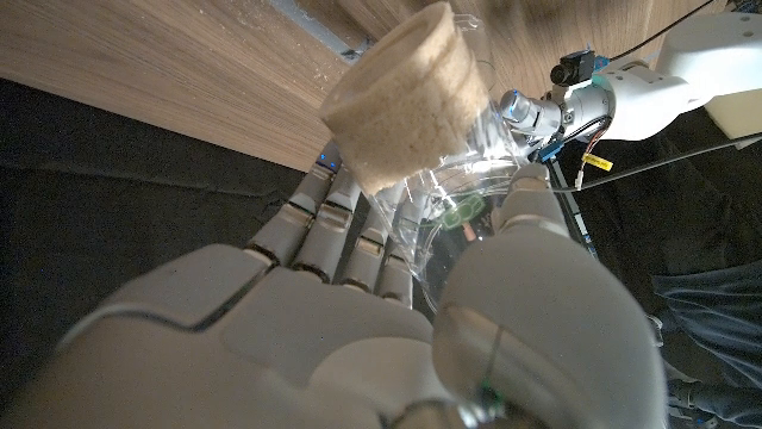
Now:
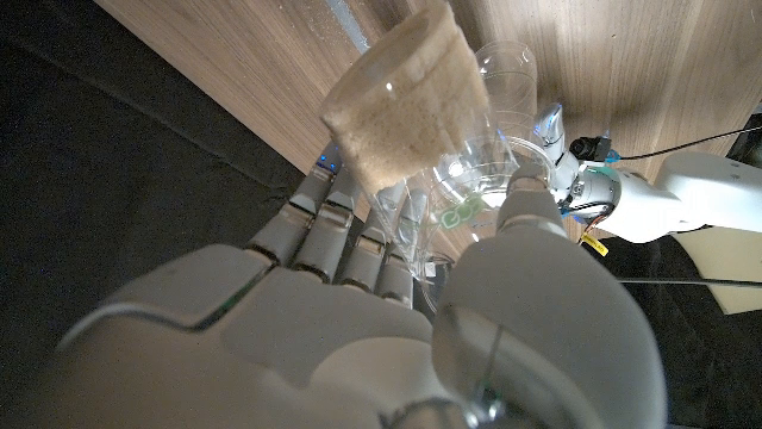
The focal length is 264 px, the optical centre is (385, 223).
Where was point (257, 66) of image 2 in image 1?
[202, 82]
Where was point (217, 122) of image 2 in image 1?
[186, 153]
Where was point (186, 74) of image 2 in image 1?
[135, 116]
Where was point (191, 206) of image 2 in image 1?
[197, 248]
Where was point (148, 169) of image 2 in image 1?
[143, 230]
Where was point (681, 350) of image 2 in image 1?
[697, 206]
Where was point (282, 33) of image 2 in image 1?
[214, 39]
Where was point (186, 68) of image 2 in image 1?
[132, 111]
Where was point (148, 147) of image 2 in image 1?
[133, 209]
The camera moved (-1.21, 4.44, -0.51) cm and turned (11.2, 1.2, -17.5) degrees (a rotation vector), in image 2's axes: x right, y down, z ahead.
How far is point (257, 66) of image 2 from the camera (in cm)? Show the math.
Match in image 1: (202, 82)
Lens distortion: small, but non-square pixels can throw off triangulation
Estimated depth ≈ 39.6 cm
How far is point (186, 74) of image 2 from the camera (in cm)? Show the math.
Match in image 1: (135, 116)
Lens distortion: small, but non-square pixels can throw off triangulation
Estimated depth ≈ 41.5 cm
